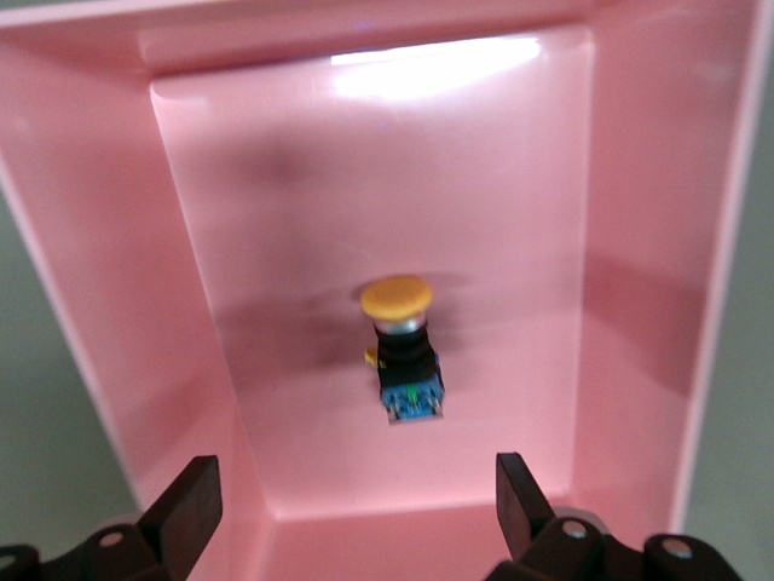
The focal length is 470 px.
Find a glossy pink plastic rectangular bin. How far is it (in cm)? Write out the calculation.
Pixel: (653, 241)
Edge pixels: (48, 290), (723, 290)
Size in the image = 723 - 48 = 675 px
Real size ≈ 25.8 cm
Depth = focal length × real size / size in the image = 470 × 25.8 / 675 = 18.0 cm
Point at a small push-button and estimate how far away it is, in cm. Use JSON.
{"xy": [403, 346], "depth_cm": 25.9}
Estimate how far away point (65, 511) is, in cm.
33.7
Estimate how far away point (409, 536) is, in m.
0.32
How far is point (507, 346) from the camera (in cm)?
28.6
